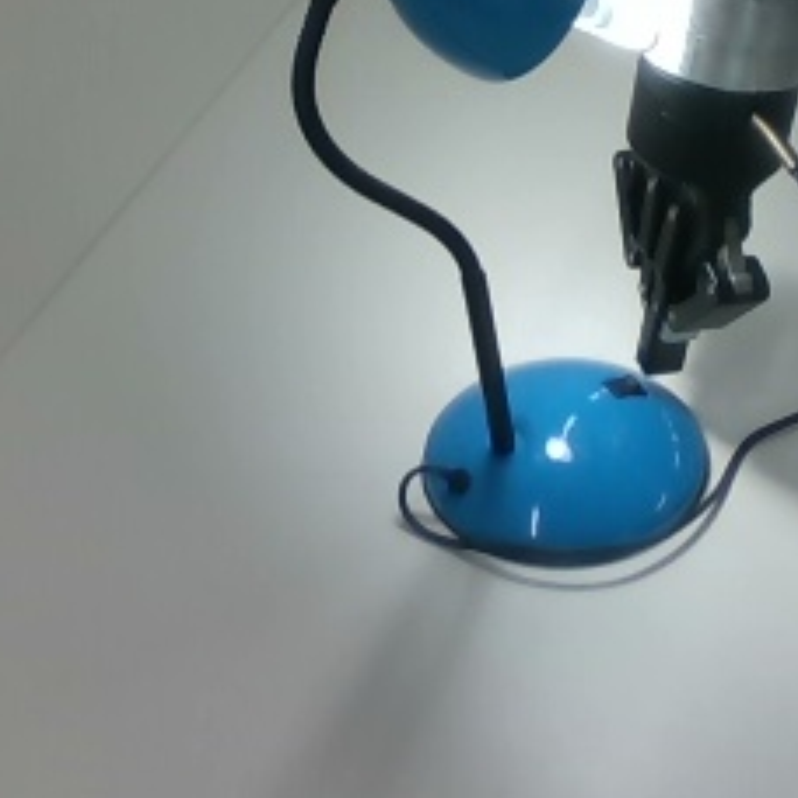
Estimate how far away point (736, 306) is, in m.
0.961
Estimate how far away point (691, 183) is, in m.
0.947
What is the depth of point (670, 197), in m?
0.992
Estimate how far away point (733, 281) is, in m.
0.956
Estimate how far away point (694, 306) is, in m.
0.975
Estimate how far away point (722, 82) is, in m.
0.910
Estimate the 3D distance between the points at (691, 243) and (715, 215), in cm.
2.6
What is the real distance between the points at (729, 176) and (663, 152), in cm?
3.1
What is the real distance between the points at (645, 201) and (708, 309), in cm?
6.6
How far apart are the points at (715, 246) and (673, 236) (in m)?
0.026
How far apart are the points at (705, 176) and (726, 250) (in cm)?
3.8
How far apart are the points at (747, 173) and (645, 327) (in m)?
0.120
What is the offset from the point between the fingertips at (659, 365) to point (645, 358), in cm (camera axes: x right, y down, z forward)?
-0.8, -0.4, -1.4
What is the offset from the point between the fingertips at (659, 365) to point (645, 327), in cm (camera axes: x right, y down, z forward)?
-0.8, -2.0, -1.7
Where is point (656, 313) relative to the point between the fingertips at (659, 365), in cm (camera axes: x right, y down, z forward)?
-0.5, -2.8, -3.5
